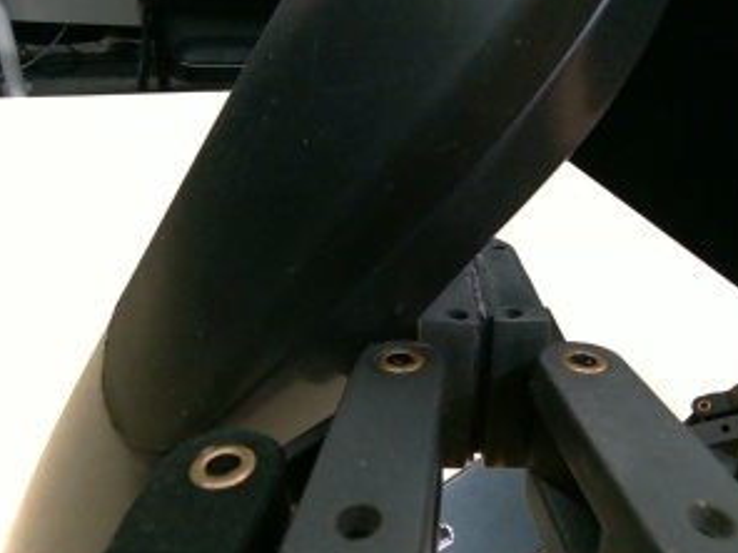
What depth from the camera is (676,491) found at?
0.05 meters

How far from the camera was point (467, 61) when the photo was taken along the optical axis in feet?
0.22

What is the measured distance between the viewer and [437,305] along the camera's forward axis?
8.8cm

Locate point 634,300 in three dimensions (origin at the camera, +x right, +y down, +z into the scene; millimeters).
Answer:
(197, 18, 384)

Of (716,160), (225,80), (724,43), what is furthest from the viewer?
(225,80)

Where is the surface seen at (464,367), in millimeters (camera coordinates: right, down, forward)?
(15, 14, 82)

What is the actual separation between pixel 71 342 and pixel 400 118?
0.26 meters

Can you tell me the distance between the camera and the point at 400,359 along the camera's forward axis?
78 millimetres

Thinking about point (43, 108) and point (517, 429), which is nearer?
point (517, 429)

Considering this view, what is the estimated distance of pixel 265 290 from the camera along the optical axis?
0.08m

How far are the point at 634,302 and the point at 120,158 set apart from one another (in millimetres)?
386

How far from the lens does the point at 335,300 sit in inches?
3.10

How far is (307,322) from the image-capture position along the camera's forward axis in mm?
81

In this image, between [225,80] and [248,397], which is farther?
[225,80]

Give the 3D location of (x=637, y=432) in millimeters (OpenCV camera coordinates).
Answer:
(31, 18, 59)

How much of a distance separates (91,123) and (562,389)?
0.45 metres

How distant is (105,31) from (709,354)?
1986mm

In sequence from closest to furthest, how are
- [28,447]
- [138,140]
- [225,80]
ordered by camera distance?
[28,447]
[138,140]
[225,80]

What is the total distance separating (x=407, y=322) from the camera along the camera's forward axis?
8.4 cm

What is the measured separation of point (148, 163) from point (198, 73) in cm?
81.1

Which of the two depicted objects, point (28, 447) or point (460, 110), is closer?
point (460, 110)

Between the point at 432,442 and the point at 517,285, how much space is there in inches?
1.57

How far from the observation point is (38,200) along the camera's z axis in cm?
35.4
